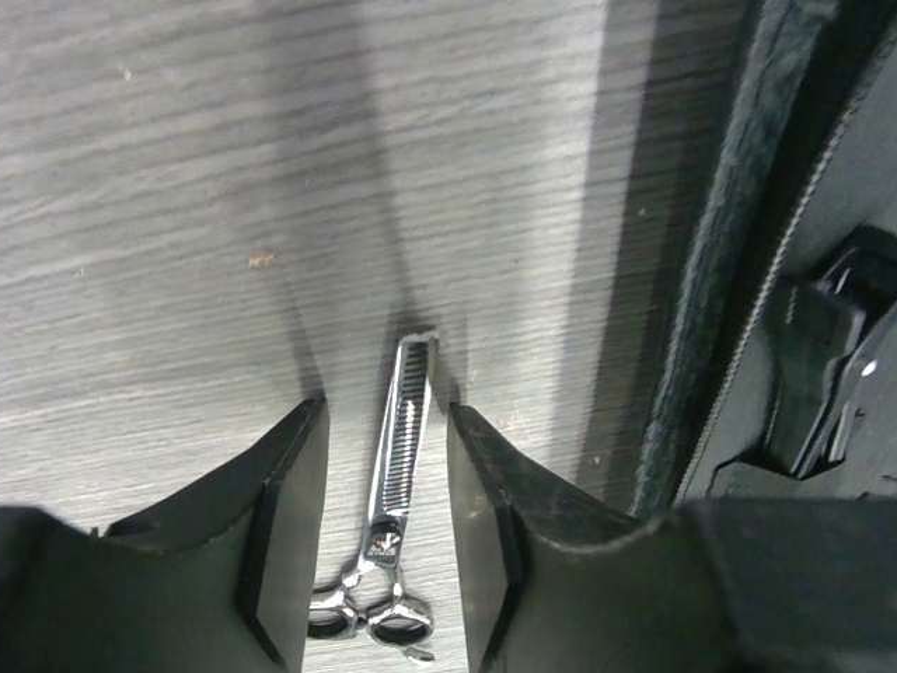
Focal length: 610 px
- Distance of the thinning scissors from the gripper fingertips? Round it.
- Roughly 11 cm.
